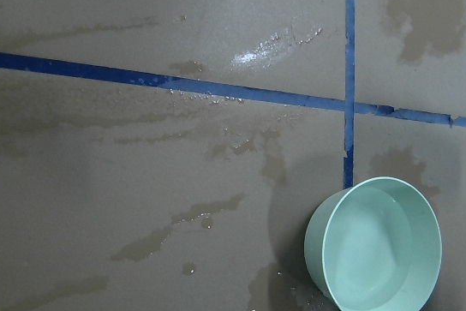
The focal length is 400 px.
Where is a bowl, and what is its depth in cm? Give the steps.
Position in the image: (373, 248)
Opposite edges: (327, 198), (427, 299)
Size in the image = sqrt((427 - 327)^2 + (299 - 198)^2) = 142 px
True size: about 12.2 cm
Depth = focal length * true size / size in the image = 400 * 12.2 / 142 = 34.4 cm
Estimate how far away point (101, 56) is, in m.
0.285
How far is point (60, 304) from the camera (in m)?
0.271
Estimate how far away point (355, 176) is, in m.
0.360
